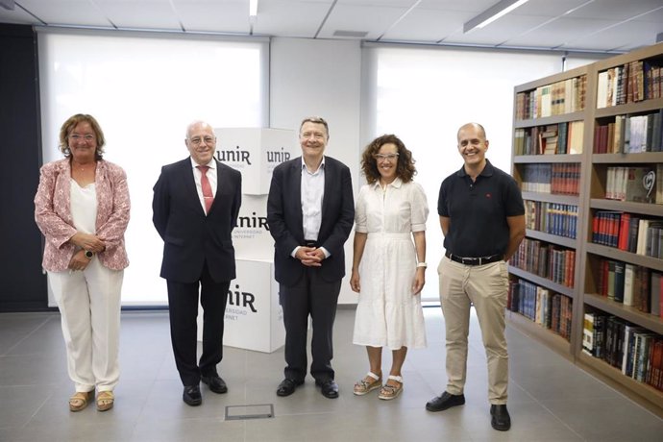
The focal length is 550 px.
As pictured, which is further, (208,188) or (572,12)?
(572,12)

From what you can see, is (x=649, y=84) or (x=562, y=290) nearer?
(x=649, y=84)

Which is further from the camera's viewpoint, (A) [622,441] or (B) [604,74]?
(B) [604,74]

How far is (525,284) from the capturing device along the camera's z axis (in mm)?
4883

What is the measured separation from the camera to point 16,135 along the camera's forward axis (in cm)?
522

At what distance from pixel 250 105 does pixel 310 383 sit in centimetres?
298

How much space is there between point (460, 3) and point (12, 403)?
4.15 meters

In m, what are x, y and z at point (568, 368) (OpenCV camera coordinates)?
(1.72, 1.07, 4.02)

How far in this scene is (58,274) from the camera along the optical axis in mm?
3084

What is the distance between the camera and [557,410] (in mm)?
3303

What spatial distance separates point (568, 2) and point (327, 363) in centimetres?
325

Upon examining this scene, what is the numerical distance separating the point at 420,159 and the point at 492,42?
1362mm

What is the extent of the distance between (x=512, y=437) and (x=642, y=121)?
6.71 feet

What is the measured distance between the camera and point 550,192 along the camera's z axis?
456 centimetres

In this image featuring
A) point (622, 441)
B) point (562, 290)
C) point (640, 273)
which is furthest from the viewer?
point (562, 290)

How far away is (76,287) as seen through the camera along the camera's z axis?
10.3 feet

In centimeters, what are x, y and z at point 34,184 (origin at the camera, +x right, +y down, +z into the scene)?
(-283, -34, 527)

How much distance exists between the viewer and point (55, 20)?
4.91 metres

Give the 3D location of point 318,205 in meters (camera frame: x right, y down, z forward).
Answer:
(-0.08, -0.09, 3.30)

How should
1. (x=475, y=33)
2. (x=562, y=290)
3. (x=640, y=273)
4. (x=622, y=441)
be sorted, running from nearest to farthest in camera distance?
(x=622, y=441) → (x=640, y=273) → (x=562, y=290) → (x=475, y=33)

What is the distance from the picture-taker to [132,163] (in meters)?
5.38

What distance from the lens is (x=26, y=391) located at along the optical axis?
3.50m

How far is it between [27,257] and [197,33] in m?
2.73
